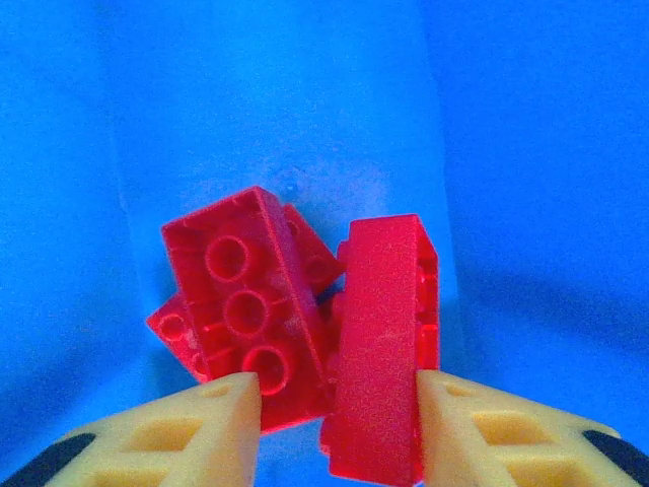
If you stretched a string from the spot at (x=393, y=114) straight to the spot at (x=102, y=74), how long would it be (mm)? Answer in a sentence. The distance of the spot at (x=393, y=114) from the spot at (x=102, y=74) is about 110 mm.
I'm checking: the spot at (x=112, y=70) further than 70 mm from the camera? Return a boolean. true
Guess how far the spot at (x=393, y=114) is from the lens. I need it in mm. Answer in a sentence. The spot at (x=393, y=114) lies at roughly 160 mm from the camera.
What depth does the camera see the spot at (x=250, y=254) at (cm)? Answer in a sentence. Along the camera's viewing axis, the spot at (x=250, y=254) is 10.9 cm out.
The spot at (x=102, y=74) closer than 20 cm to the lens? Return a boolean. true
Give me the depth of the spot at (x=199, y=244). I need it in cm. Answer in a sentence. The spot at (x=199, y=244) lies at roughly 11.8 cm from the camera.
